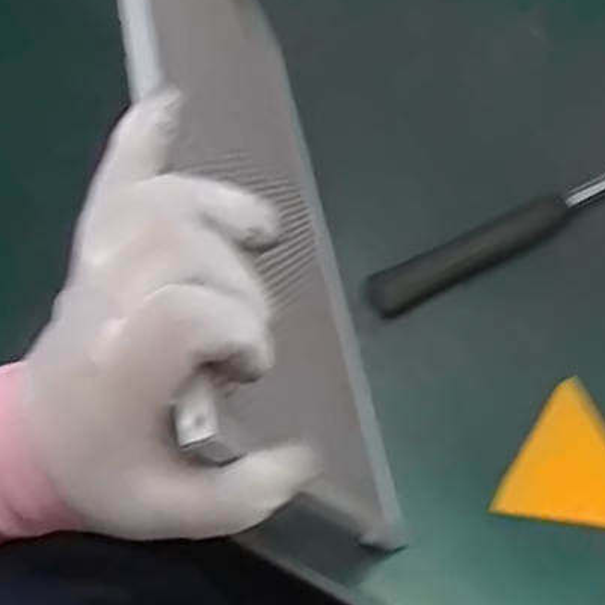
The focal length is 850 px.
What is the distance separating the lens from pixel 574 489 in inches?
16.98

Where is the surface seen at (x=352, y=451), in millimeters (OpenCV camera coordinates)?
(26, 79, 441)

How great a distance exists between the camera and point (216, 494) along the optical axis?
0.863ft

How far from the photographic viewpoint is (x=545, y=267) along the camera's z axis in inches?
21.19

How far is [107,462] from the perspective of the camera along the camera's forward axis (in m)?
0.268

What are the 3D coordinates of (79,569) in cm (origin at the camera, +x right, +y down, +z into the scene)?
(-8.6, 10.4, 32.5)

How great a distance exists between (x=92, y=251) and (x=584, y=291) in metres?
0.364

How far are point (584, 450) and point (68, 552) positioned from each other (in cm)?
26.7

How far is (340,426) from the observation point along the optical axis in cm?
44.2

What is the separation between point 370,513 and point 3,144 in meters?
0.512

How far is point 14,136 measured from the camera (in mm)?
740

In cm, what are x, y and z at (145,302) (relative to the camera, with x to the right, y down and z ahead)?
(-4.4, 0.1, 25.0)

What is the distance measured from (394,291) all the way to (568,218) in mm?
119

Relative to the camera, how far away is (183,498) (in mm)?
266

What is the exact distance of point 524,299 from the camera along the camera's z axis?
543mm

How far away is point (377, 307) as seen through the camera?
1.603ft
